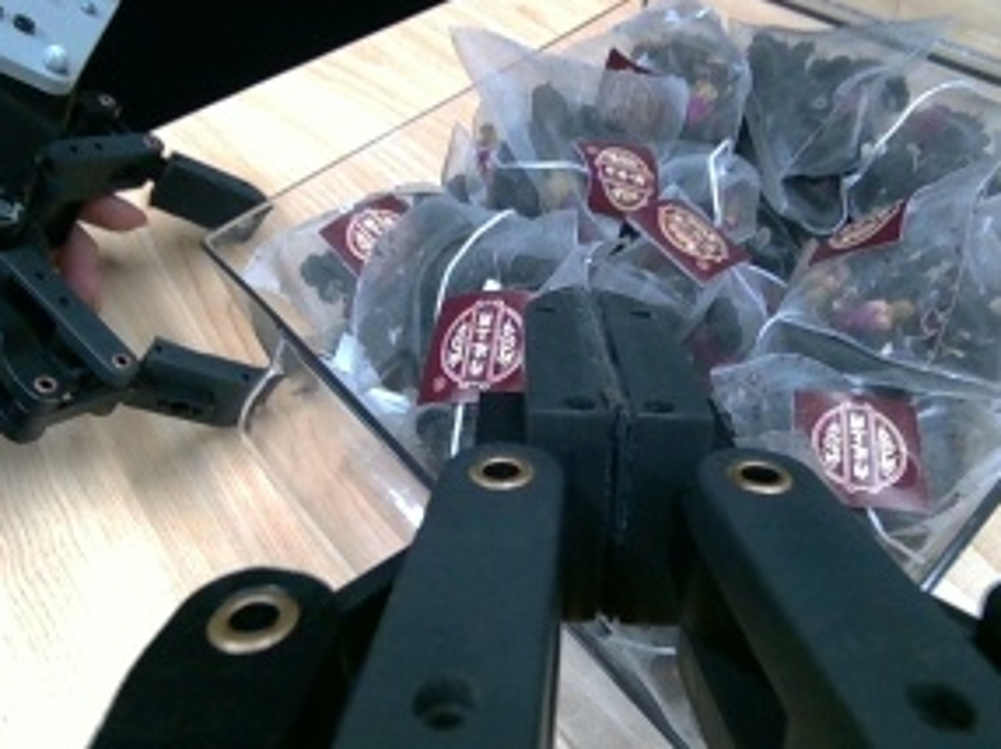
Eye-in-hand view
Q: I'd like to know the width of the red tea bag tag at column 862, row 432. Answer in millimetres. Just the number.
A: 17
